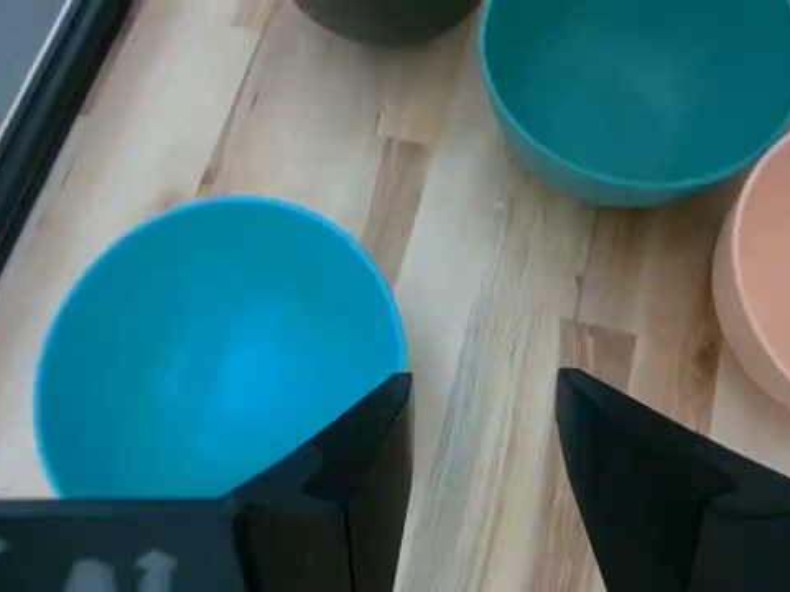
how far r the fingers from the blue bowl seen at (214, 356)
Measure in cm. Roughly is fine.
approx 21 cm
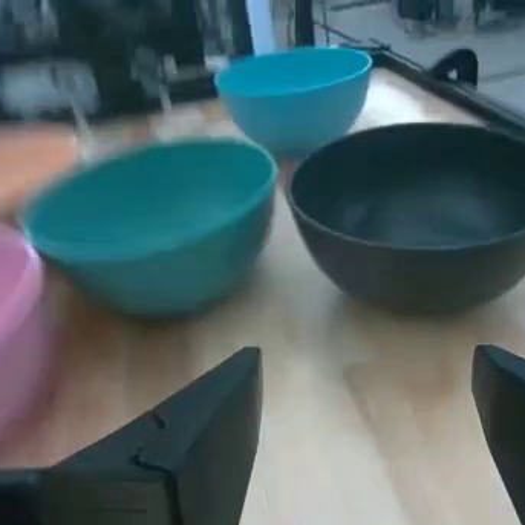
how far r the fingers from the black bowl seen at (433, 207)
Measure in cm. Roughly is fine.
approx 24 cm
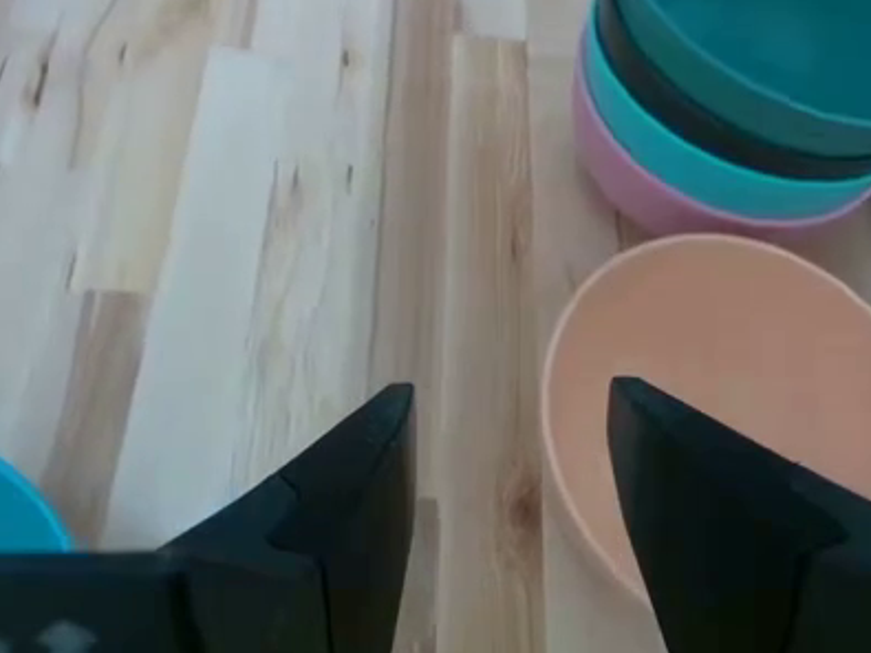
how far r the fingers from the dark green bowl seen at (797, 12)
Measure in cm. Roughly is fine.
approx 33 cm
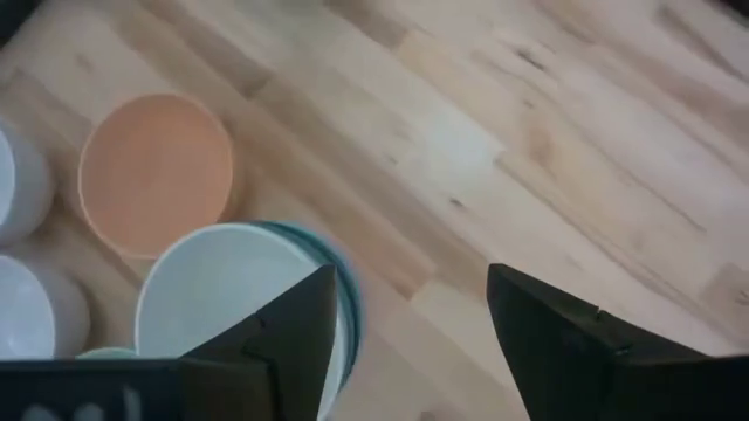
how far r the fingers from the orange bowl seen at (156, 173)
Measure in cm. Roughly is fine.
approx 37 cm
